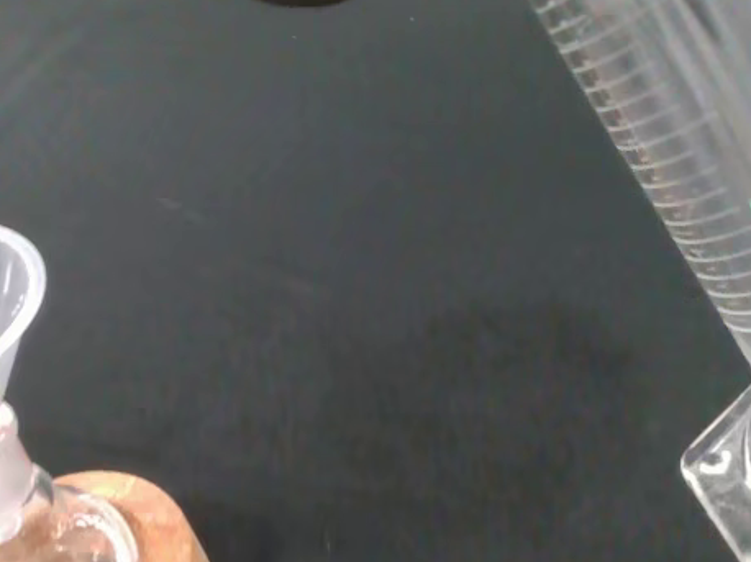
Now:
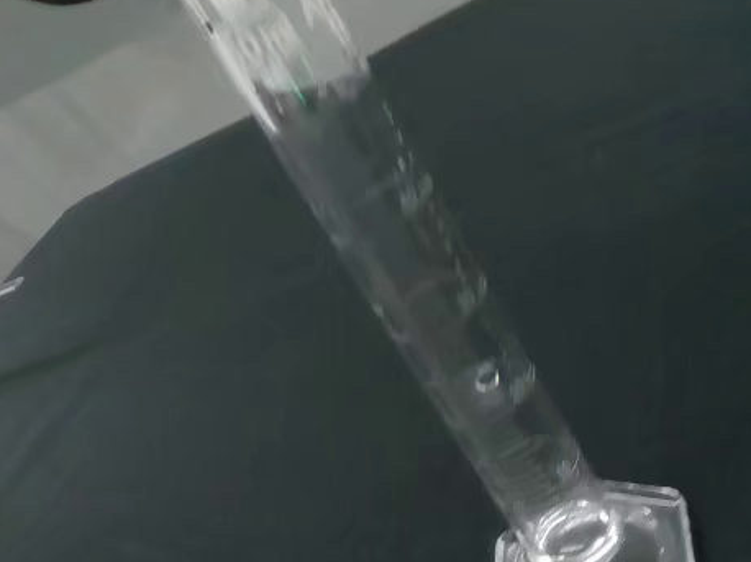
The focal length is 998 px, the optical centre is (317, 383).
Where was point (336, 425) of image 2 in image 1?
[397, 149]
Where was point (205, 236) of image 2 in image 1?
out of view
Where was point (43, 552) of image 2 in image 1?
[69, 181]
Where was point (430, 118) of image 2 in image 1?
out of view
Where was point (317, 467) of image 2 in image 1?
[373, 182]
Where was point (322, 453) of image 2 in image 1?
[380, 170]
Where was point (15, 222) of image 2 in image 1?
out of view
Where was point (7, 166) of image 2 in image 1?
out of view
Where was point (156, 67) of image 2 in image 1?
out of view
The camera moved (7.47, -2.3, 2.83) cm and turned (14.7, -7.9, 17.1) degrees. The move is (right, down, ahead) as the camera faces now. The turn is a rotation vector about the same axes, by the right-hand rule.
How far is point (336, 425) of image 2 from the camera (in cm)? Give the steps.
Match in image 1: (397, 149)
Lens distortion: small
Without the rotation = (397, 149) rotated by (-14.7, 7.9, -17.1) degrees = (498, 371)
Shift in x = 498 − 336 = 162 px
Pixels from centre = 498 − 317 = 181 px
Depth = (focal length × move right − pixels from centre × move ahead) / shift = (998 × 7.47 − 181 × 2.83) / 162 = (7455.06 − 512.23) / 162 = 6942.83 / 162 = 42.9 cm
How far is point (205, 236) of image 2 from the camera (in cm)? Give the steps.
Match in image 1: out of view, so can't triangulate
Depth ≈ 71.9 cm
